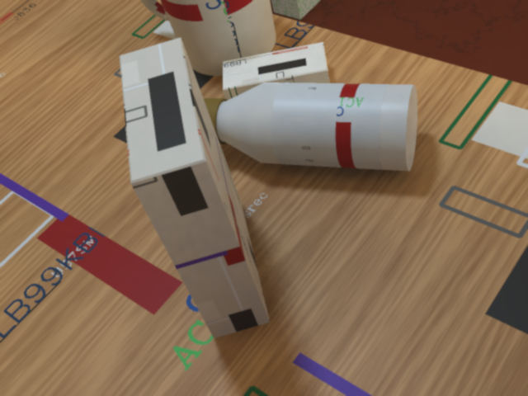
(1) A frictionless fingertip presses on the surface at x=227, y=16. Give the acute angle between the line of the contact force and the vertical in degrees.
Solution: 88°
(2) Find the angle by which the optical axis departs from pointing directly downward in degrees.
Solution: 42°
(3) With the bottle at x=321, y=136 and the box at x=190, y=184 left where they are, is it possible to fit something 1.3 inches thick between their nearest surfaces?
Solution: No
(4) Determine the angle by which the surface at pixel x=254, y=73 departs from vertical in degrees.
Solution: 90°
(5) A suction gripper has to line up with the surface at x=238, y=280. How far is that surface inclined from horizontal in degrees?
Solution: 90°
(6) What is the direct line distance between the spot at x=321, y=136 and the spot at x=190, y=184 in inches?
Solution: 5.4 inches
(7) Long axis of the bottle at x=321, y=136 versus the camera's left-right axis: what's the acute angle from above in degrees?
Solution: 15°
